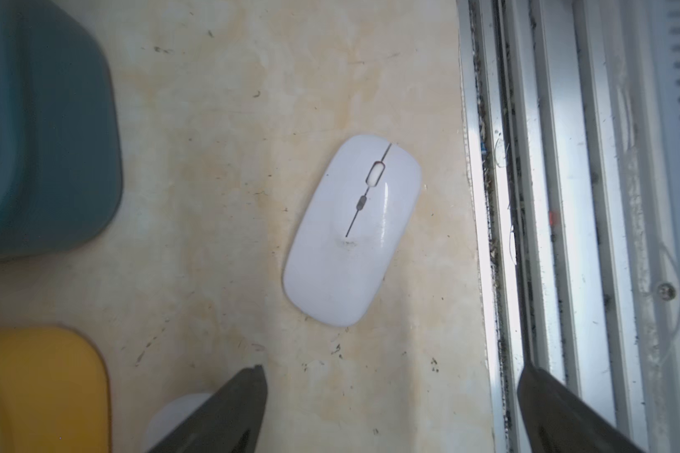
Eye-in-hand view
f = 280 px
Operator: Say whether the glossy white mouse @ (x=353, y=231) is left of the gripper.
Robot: yes
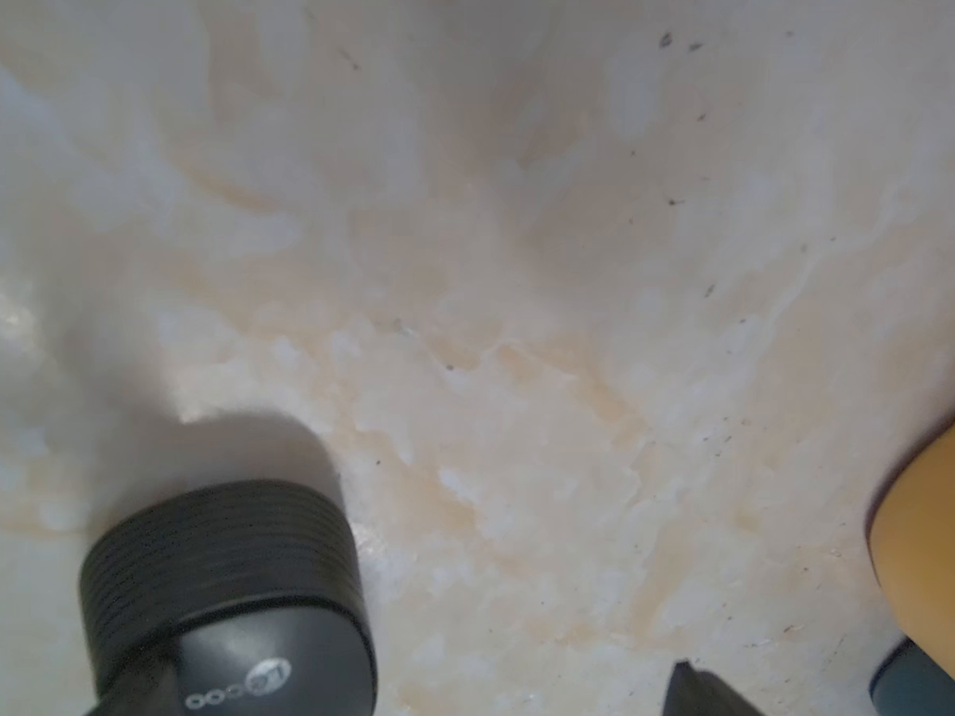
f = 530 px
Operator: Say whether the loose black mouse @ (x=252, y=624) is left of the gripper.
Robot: yes
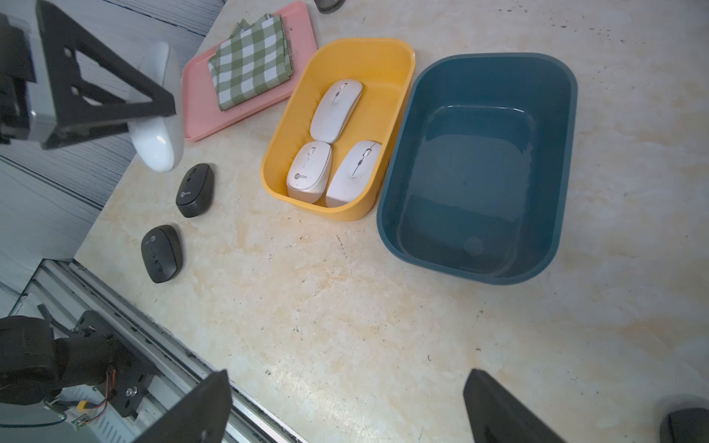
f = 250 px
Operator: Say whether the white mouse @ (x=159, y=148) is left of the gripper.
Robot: yes
